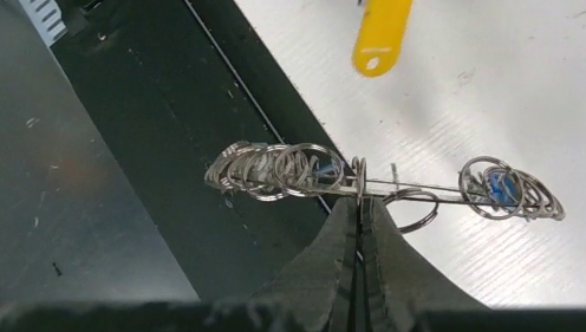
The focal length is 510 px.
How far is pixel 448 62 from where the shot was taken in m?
0.39

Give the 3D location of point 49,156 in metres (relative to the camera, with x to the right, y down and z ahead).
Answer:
(-0.216, -0.009, 0.490)

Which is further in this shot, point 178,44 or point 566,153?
point 178,44

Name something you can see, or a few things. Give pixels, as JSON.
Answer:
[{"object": "silvery loop-fringed wire keyring", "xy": [271, 170]}]

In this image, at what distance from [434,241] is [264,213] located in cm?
14.0

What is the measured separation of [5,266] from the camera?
1.638 feet

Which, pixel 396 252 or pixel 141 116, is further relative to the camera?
pixel 141 116

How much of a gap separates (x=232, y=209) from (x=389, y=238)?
0.34 meters

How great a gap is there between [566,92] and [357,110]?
0.532 feet

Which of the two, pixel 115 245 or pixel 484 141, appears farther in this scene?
pixel 115 245

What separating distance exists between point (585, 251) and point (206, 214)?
11.88 inches

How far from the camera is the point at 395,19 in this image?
221mm

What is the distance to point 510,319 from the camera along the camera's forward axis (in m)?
0.03

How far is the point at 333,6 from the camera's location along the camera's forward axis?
0.42 m

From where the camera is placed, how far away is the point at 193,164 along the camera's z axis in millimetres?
448

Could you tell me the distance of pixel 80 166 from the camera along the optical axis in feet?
1.57

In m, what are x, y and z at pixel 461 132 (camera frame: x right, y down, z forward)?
(0.131, -0.026, 0.383)

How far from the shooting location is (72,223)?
48.0cm
